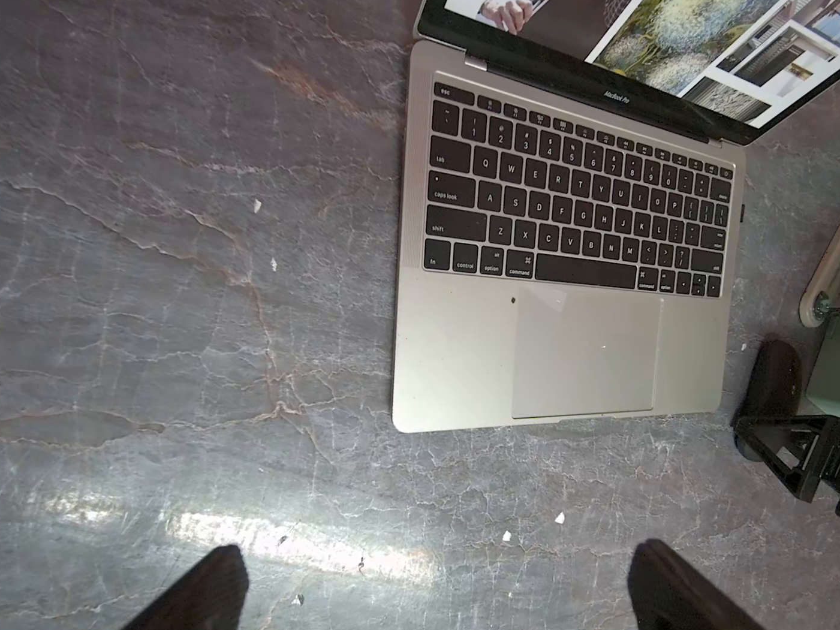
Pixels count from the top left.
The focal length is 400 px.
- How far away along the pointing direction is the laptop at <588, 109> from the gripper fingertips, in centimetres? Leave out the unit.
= 25.2
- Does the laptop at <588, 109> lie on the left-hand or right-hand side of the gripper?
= right
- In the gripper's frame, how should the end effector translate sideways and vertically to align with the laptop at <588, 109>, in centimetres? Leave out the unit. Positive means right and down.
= 10.3, -9.1
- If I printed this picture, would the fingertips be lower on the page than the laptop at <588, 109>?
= yes
